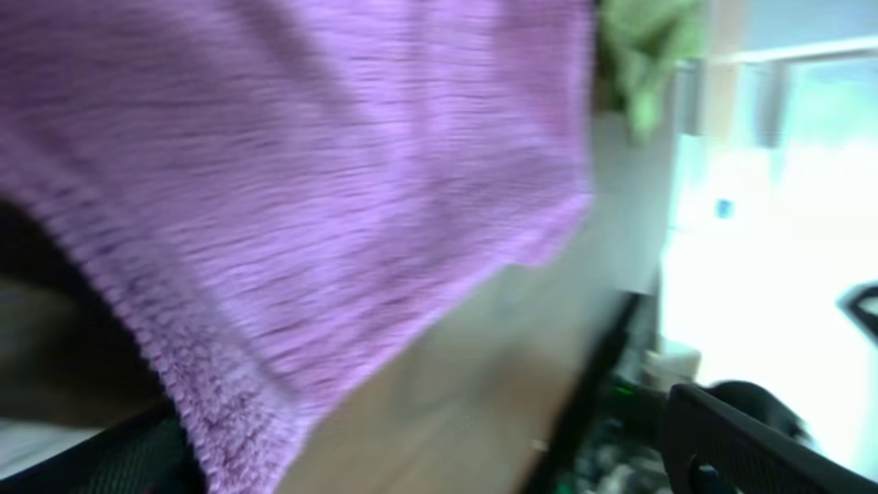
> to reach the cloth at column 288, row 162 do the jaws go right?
no
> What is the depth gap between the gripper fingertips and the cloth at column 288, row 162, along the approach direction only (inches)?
~2.6 inches
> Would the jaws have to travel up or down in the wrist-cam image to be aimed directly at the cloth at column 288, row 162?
up
